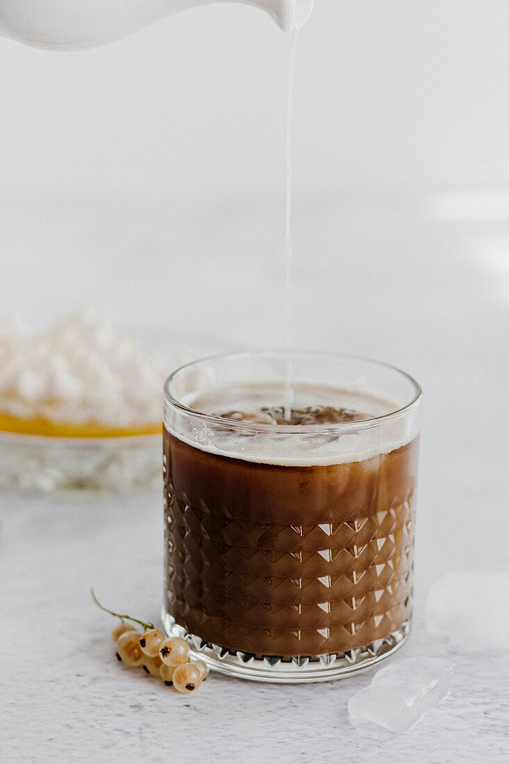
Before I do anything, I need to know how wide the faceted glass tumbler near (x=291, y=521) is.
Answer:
roughly 7.9 centimeters
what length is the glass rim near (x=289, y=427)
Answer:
roughly 8.0 centimeters
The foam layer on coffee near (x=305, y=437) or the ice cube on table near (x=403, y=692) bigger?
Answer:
the foam layer on coffee
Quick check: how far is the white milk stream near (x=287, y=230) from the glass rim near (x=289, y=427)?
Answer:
roughly 8.6 centimeters
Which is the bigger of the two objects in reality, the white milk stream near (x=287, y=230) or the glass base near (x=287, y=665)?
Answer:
the white milk stream
